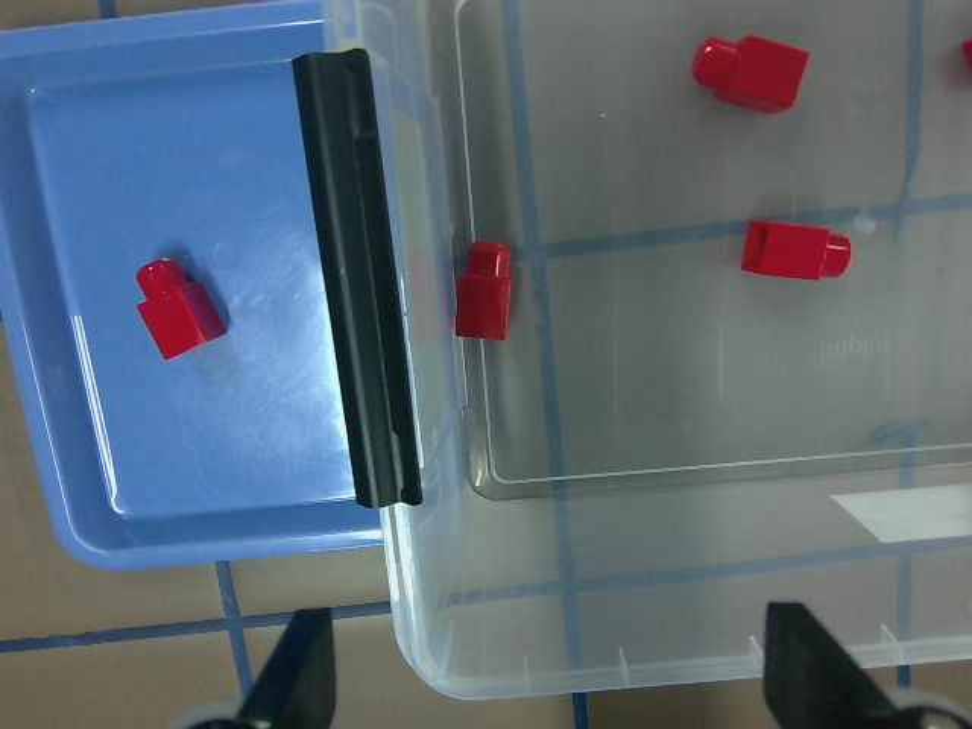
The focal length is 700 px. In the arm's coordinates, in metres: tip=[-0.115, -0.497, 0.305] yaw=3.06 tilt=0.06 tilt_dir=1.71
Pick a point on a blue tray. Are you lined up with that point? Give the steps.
Blue tray: pixel (149, 129)
Going straight down, the gripper lands at: (506, 377)
Gap right in the picture: about -0.213 m
Gap up in the picture: about 0.159 m
Picture right, in the arm's axes = (cos(yaw), sin(yaw)) = (cos(3.06), sin(3.06)) = (-0.997, 0.082)
Picture up, in the arm's axes = (-sin(yaw), cos(yaw)) = (-0.082, -0.997)
Move = gap right * picture right + gap up * picture up = -0.213 * (-0.997, 0.082) + 0.159 * (-0.082, -0.997) = (0.199, -0.176) m
Target = tip + move = (-0.115, -0.497) + (0.199, -0.176) = (0.084, -0.673) m
Distance to move = sqrt(0.199^2 + (-0.176)^2) = 0.266 m
Lined up (within 0.02 m)? 0.266 >= 0.02, so no
